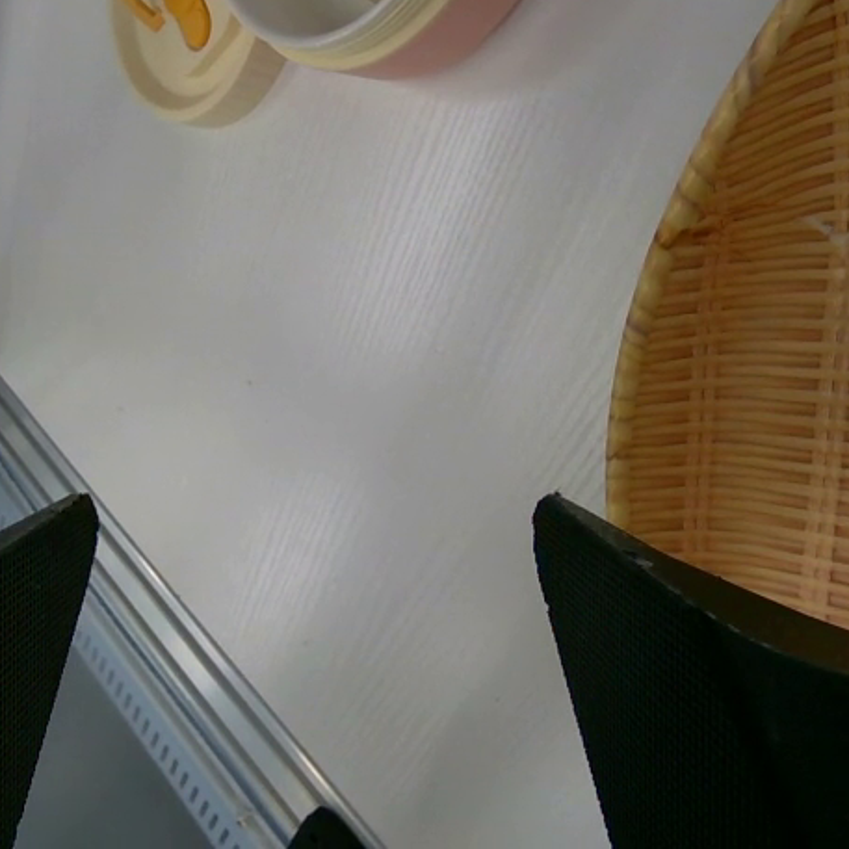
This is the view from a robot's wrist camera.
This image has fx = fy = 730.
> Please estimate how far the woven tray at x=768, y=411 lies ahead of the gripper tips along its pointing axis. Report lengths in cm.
5.0 cm
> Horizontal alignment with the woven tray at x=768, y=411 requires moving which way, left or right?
Right
